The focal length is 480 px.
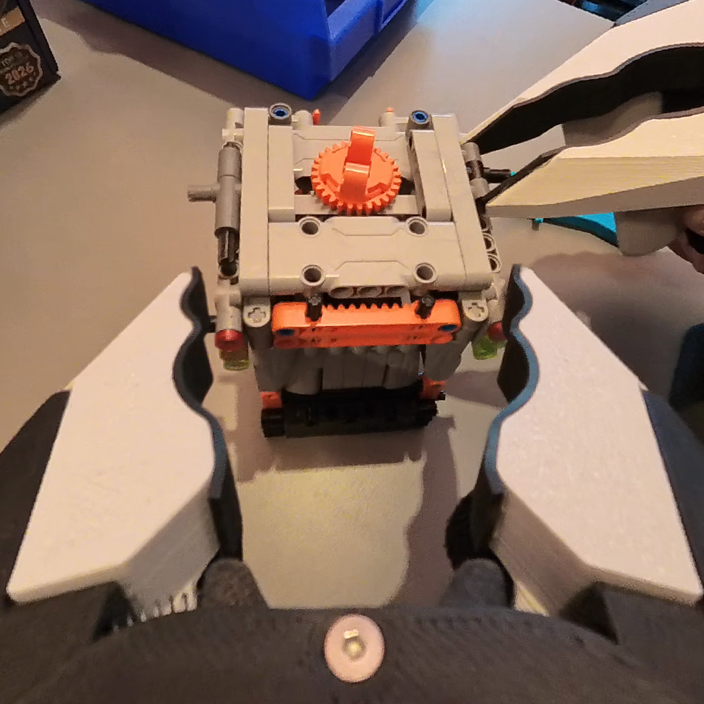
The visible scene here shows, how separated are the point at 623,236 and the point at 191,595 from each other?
0.169 m

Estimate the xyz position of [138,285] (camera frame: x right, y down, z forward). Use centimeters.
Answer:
(-10.8, -3.6, 24.3)

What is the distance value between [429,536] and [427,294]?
11.7 centimetres

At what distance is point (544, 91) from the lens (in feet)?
0.484

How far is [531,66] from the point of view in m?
0.341

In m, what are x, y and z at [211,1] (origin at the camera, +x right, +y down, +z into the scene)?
(-0.083, -0.211, 0.270)

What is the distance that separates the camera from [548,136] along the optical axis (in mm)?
315

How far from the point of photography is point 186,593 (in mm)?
74

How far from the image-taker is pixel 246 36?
28.2cm

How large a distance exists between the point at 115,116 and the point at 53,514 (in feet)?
0.971

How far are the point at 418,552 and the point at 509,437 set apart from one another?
14.3 cm

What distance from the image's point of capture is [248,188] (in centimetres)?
14.0

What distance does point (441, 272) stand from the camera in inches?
5.31

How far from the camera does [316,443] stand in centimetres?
21.8

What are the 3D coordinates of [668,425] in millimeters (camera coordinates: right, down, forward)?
(53, 12, 80)

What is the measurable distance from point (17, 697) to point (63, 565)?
14 millimetres

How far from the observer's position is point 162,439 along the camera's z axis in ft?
0.260
